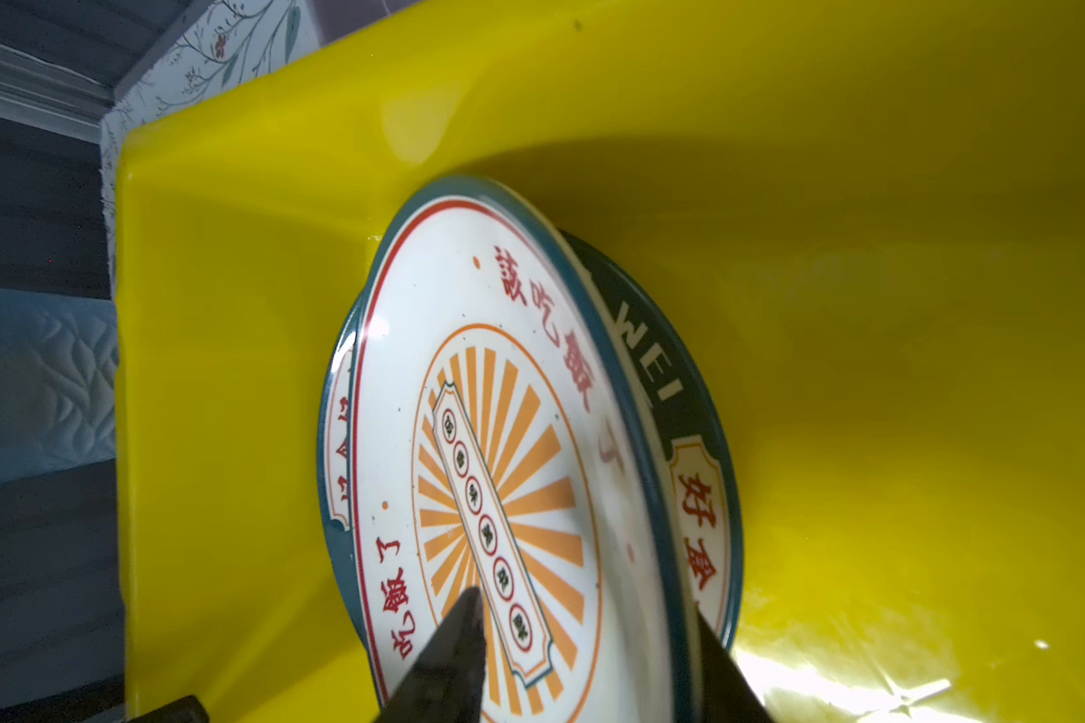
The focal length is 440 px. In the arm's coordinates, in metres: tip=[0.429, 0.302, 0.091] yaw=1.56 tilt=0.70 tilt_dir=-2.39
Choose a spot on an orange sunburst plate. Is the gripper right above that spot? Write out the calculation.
Orange sunburst plate: at (501, 471)
Going straight down, the gripper lands at: (590, 594)
Error right in the picture: about -0.036 m
Error up in the picture: about 0.022 m
Picture right, in the arm's axes = (cos(yaw), sin(yaw)) = (cos(1.56), sin(1.56)) = (0.011, 1.000)
Picture up, in the arm's axes = (-sin(yaw), cos(yaw)) = (-1.000, 0.011)
Move = error right * picture right + error up * picture up = -0.036 * (0.011, 1.000) + 0.022 * (-1.000, 0.011) = (-0.022, -0.036) m
Target = tip + move = (0.429, 0.302) + (-0.022, -0.036) = (0.407, 0.266) m
Distance to move = sqrt((-0.022)^2 + (-0.036)^2) = 0.042 m
Lined up (within 0.02 m)? 0.042 >= 0.02, so no
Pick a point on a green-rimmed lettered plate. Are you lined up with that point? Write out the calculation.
Green-rimmed lettered plate: at (702, 511)
Going straight down, the gripper lands at: (590, 594)
Error right in the picture: about 0.020 m
Error up in the picture: about 0.013 m
Picture right, in the arm's axes = (cos(yaw), sin(yaw)) = (cos(1.56), sin(1.56)) = (0.011, 1.000)
Picture up, in the arm's axes = (-sin(yaw), cos(yaw)) = (-1.000, 0.011)
Move = error right * picture right + error up * picture up = 0.020 * (0.011, 1.000) + 0.013 * (-1.000, 0.011) = (-0.013, 0.020) m
Target = tip + move = (0.429, 0.302) + (-0.013, 0.020) = (0.416, 0.322) m
Distance to move = sqrt((-0.013)^2 + 0.020^2) = 0.024 m
Lined up (within 0.02 m)? 0.024 >= 0.02, so no
